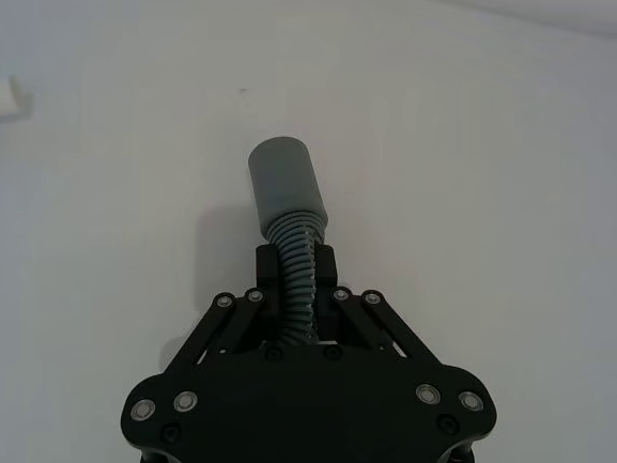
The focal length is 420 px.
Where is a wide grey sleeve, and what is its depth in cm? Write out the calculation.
Location: (283, 179)
Edge pixels: (254, 191), (316, 179)
Size in pixels = sqrt((316 - 254)^2 + (191 - 179)^2) = 63 px
Real size: about 2.7 cm
Distance from the camera = focal length * real size / size in pixels = 420 * 2.7 / 63 = 18.0 cm
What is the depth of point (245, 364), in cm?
11.3
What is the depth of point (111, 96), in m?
0.226
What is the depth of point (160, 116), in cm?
21.7
